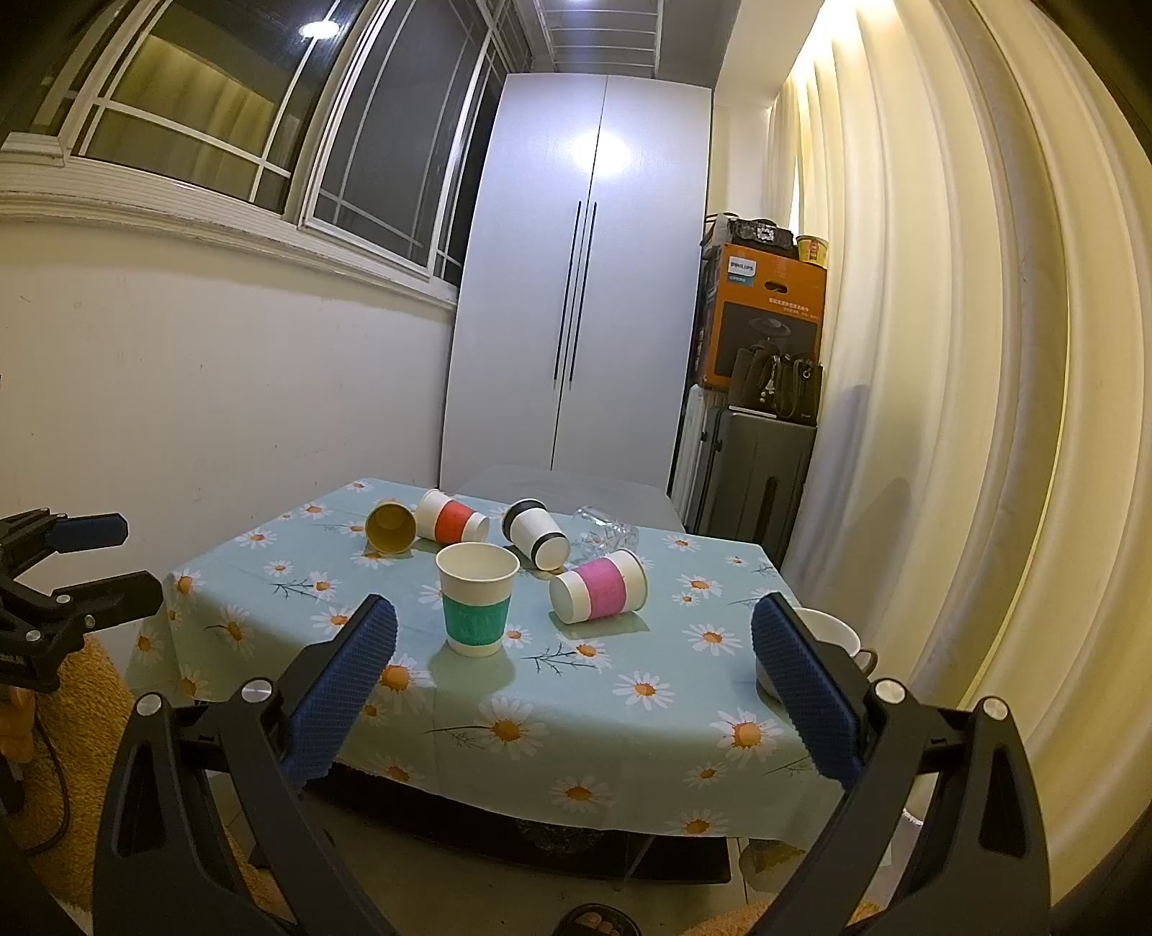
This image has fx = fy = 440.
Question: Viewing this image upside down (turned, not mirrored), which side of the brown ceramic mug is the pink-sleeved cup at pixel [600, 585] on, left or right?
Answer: right

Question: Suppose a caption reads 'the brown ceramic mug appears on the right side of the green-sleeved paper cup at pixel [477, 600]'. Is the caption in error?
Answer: no

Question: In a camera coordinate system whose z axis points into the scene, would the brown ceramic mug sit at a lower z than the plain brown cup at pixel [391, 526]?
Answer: yes

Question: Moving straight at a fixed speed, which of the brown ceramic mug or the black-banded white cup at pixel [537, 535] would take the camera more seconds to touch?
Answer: the black-banded white cup

